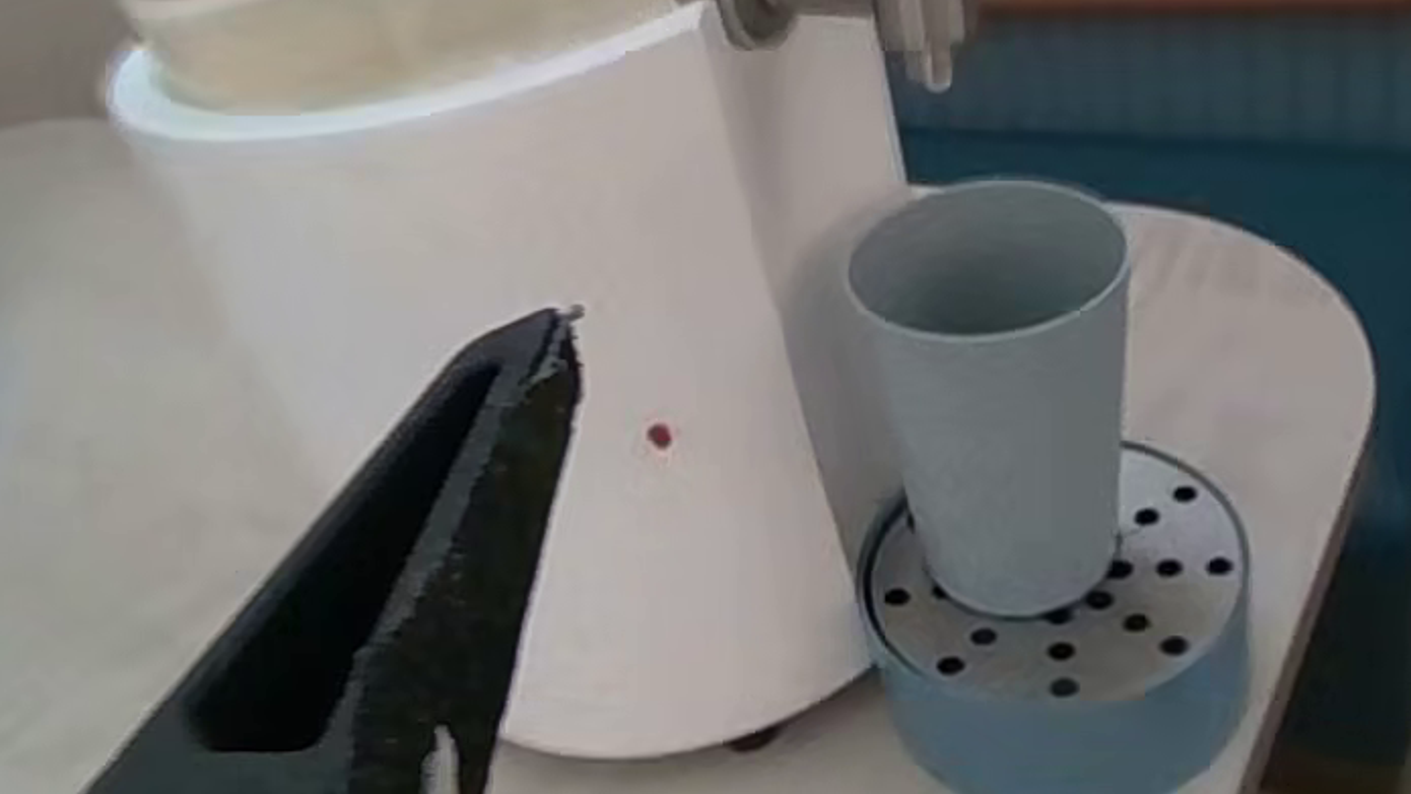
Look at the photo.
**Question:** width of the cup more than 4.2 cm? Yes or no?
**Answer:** yes

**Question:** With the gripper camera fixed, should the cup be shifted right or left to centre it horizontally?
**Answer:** left

